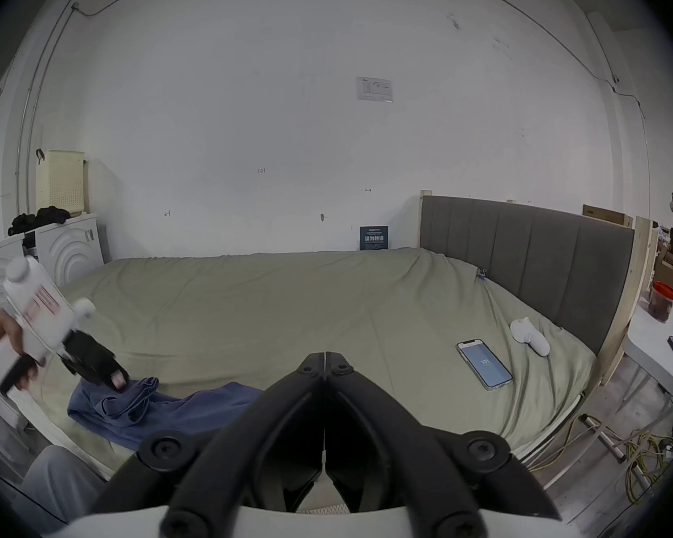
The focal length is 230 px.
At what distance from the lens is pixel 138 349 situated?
14.70 inches

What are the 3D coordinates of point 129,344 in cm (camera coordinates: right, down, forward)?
(-48.5, 18.8, 38.0)

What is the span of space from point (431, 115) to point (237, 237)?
1424mm

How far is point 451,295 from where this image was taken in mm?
652

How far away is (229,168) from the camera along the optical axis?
3.757 feet

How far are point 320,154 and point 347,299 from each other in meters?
0.91

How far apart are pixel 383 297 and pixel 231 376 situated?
458mm

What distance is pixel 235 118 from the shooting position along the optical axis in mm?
1048

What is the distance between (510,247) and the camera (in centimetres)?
61.0

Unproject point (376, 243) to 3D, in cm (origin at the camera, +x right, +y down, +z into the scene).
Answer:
(24.7, -15.3, 139.8)

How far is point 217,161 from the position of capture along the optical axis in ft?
3.68

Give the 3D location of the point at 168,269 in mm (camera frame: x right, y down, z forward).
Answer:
(-776, 12, 884)

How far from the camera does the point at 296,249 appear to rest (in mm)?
1351

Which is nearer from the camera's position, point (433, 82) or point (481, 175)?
point (433, 82)

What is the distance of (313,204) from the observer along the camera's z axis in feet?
4.19

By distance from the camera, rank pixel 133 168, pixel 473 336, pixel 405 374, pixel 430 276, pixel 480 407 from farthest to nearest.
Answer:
pixel 133 168 → pixel 430 276 → pixel 473 336 → pixel 405 374 → pixel 480 407

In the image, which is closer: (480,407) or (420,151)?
(480,407)

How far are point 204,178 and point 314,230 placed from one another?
73.9cm

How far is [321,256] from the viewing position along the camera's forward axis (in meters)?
1.10

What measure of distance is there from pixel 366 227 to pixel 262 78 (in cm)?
110.3

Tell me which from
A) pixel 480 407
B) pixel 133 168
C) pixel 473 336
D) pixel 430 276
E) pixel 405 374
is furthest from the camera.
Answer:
pixel 133 168

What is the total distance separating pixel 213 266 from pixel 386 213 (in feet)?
3.28

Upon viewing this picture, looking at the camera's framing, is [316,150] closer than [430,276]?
No
